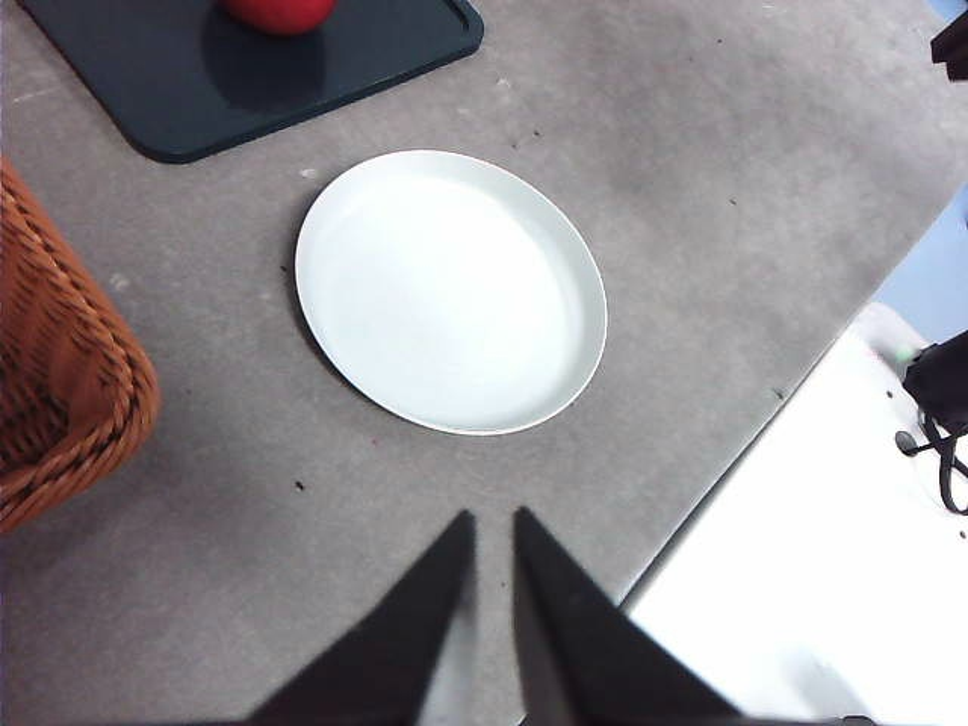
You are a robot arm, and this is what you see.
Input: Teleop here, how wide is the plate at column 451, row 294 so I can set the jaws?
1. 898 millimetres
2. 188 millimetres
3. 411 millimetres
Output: 2
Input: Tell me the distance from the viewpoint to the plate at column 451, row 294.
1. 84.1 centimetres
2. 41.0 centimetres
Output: 2
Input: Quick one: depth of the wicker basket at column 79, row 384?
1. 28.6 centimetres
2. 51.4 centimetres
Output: 1
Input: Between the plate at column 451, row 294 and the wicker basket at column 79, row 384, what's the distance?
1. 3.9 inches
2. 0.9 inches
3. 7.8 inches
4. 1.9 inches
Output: 3
